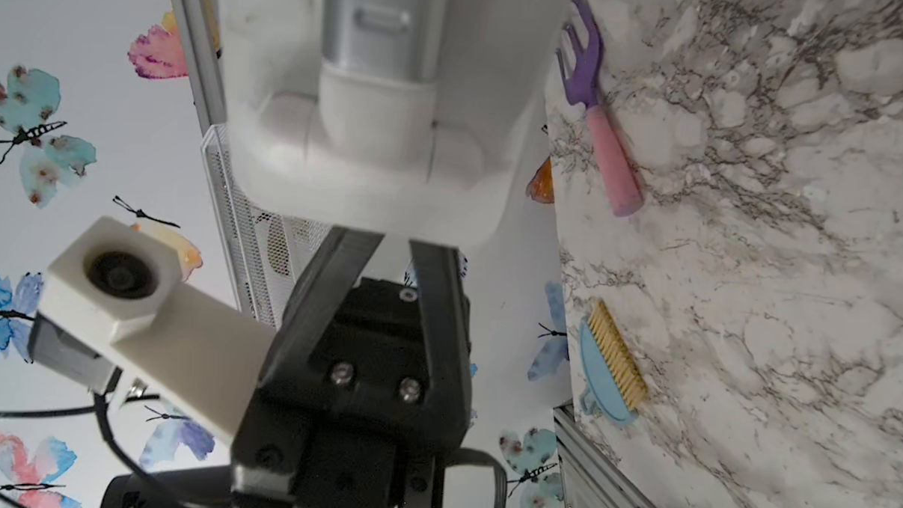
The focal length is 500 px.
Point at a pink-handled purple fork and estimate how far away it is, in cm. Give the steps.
Pixel: (578, 81)
Endpoints: (572, 26), (623, 216)
Size in the image = √((623 − 572)² + (216 − 26)²) = 197 px
Real size ≈ 19.1 cm
Distance from the camera = focal length × real size / size in the image = 500 × 19.1 / 197 = 48.5 cm
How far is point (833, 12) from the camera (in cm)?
25.4
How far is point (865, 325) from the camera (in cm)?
26.8
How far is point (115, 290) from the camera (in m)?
0.153
